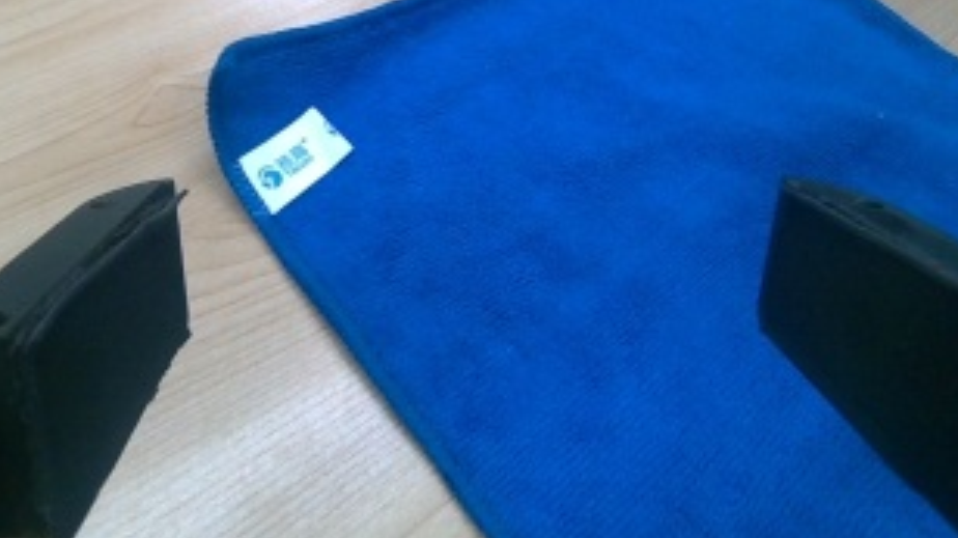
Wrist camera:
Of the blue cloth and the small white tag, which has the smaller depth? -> The small white tag is nearer.
